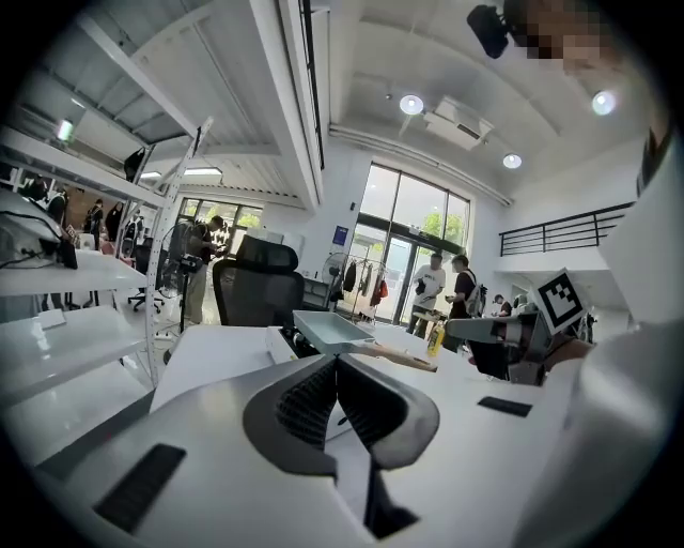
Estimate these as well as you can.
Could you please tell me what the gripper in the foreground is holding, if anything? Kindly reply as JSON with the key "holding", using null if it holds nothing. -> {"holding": null}
Point (450, 192) — depth in m? -> 3.95 meters
which of point (239, 193) and the spot at (331, 330) does the camera see from farther away -> point (239, 193)
Is it the case that point (448, 286) lies farther from the camera than point (291, 165)? Yes or no? -> yes
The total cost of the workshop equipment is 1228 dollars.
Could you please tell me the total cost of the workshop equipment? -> The total cost of the workshop equipment is 1228 dollars.
Depth-wise, point (243, 306) or point (449, 252): which comes first? -> point (243, 306)
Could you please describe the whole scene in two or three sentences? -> A gripper points across a white table holding a light-coloured tray and a yellow bottle, with a black mesh office chair behind it. White shelving stands on the left, and a square black-and-white marker is visible on the right. Further back, several people stand in a bright, high-ceilinged room with tall windows, a clothes rack and a balcony with a black railing.
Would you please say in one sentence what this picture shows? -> This is a fisheye view over a gripper's dark, textured fingers, looking across a white table towards a bright indoor space with people in the background.
